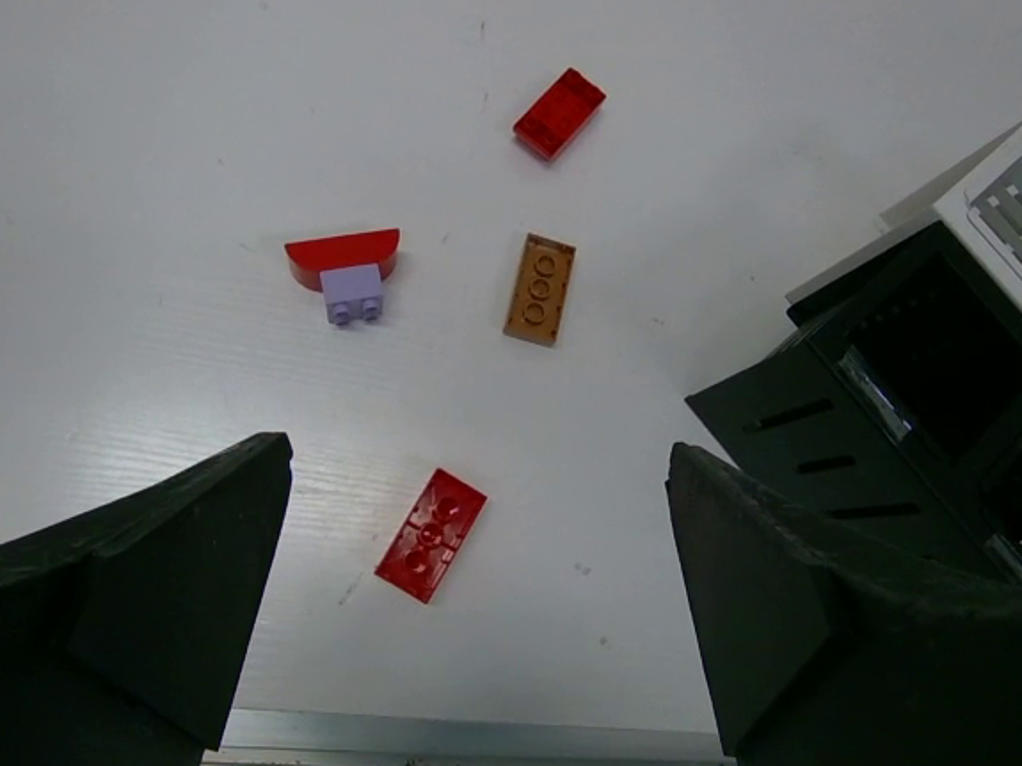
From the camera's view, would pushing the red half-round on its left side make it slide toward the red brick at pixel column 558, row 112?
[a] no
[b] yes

[b] yes

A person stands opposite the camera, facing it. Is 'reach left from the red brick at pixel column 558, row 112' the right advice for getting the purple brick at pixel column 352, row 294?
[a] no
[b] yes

[a] no

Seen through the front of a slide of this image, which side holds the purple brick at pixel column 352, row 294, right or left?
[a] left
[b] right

[a] left

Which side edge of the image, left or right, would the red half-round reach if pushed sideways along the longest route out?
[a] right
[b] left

[a] right

